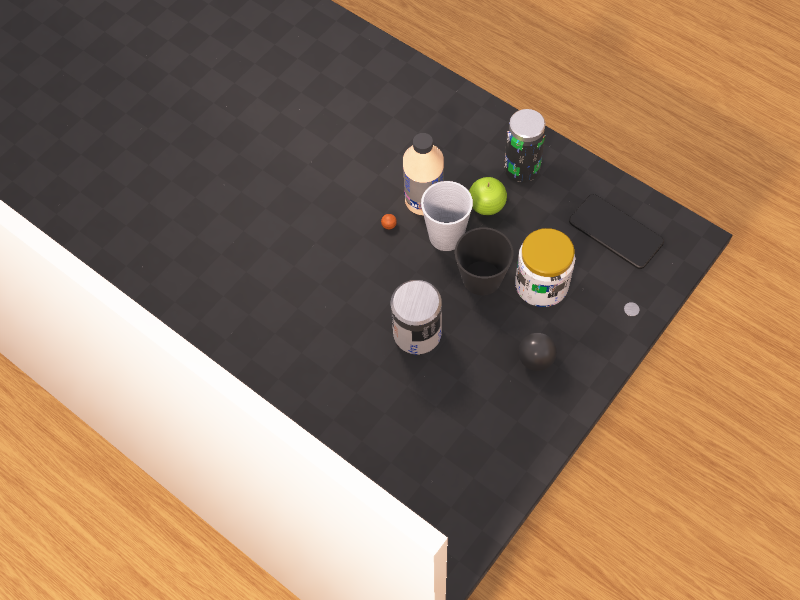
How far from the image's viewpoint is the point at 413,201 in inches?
65.70

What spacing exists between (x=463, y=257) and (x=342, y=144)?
0.317 metres

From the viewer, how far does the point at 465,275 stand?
1.569 meters

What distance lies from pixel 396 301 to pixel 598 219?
0.389 m

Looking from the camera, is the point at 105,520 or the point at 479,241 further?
the point at 105,520

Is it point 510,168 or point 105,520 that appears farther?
point 105,520

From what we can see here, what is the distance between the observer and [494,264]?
1.643 m

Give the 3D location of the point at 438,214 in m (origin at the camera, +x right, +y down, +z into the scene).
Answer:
(0.062, -0.137, 1.664)

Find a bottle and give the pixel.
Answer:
(421,170)

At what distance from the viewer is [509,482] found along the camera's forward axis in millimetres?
1488

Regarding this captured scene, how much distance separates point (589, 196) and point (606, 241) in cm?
8.7

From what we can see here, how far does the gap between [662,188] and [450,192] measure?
1.121 m

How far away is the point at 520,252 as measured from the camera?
1554 mm

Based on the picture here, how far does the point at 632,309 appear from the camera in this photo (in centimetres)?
160.4

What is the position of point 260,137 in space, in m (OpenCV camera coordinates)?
(-0.239, -0.278, 1.779)

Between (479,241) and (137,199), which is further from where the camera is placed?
(137,199)

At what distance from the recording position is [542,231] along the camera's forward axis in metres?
1.549

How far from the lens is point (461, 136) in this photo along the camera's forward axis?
176.6 centimetres
